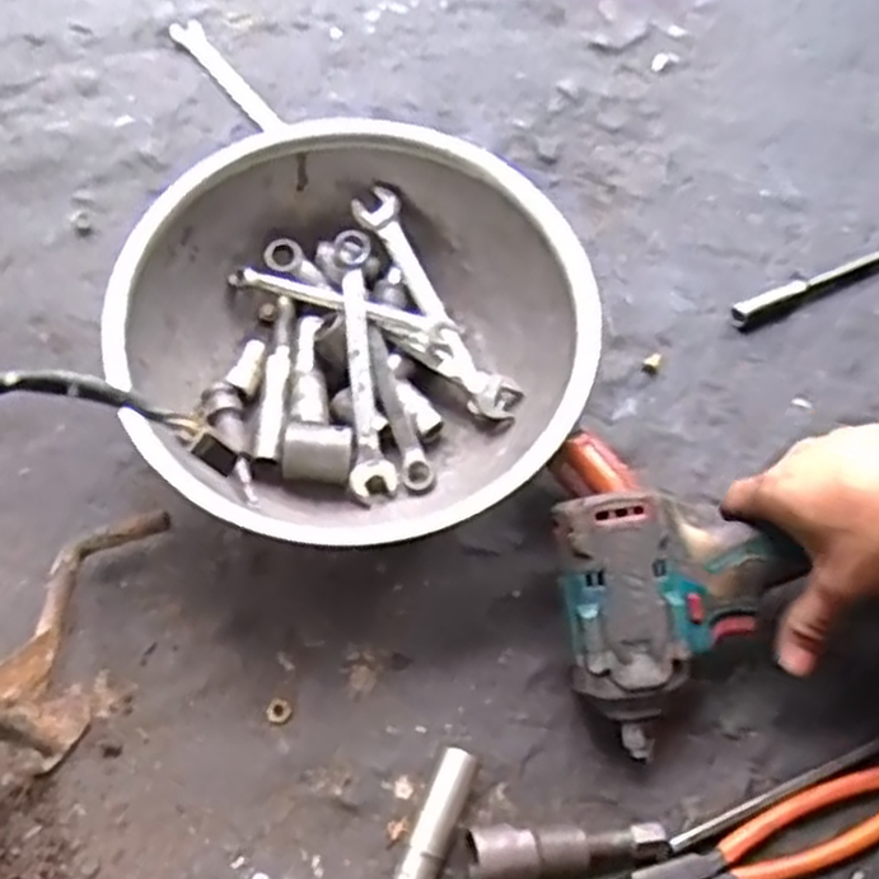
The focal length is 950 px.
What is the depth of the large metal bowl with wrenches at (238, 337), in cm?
55.7
